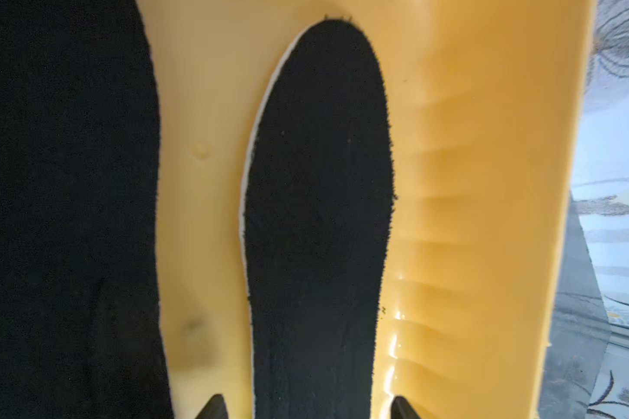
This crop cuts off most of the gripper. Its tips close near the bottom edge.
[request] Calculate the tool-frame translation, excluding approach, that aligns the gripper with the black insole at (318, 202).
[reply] right: 0.002 m; up: 0.053 m
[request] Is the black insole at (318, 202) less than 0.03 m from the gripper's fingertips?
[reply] no
